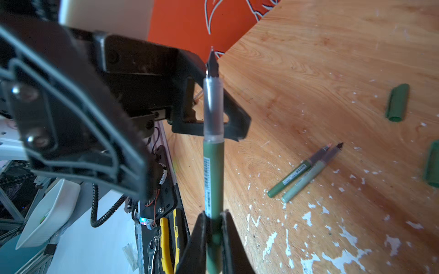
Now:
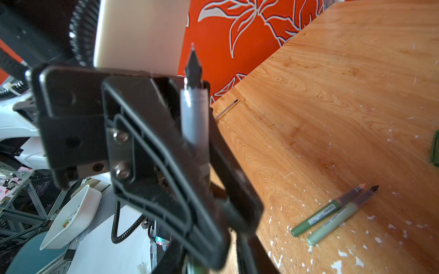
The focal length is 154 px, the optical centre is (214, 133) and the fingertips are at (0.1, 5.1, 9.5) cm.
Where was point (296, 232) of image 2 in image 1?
[272, 193]
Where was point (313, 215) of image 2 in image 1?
[286, 176]
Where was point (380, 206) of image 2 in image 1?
[344, 160]
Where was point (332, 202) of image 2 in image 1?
[303, 162]
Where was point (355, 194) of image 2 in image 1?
[323, 153]
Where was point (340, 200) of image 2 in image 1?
[310, 159]
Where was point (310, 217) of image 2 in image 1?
[284, 178]
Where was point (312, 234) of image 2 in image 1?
[286, 193]
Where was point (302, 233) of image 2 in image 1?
[277, 193]
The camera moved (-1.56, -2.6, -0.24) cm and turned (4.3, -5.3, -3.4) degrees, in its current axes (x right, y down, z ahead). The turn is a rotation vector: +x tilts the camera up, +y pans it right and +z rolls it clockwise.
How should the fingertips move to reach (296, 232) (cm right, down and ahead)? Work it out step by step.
Same point in image 1: (272, 193)
Lens distortion: small, but non-square pixels can throw off triangulation
Estimated depth ≈ 23.4 cm
Right of the camera ≈ 12.5 cm
Down from the camera ≈ 14.0 cm
Offset = (right, down, depth) - fingertips = (12.5, 14.0, 23.4) - (0.1, 5.1, 9.5) = (12.4, 8.9, 13.9) cm
Is that point where the fingertips would close? no
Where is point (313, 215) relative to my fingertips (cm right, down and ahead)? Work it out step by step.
Same point in image 1: (286, 176)
Lens distortion: small, but non-square pixels can throw off triangulation
Estimated depth ≈ 23.2 cm
Right of the camera ≈ 14.9 cm
Down from the camera ≈ 11.6 cm
Offset = (right, down, depth) - fingertips = (14.9, 11.6, 23.2) - (0.1, 5.1, 9.5) = (14.8, 6.5, 13.7) cm
Is that point where the fingertips would close? no
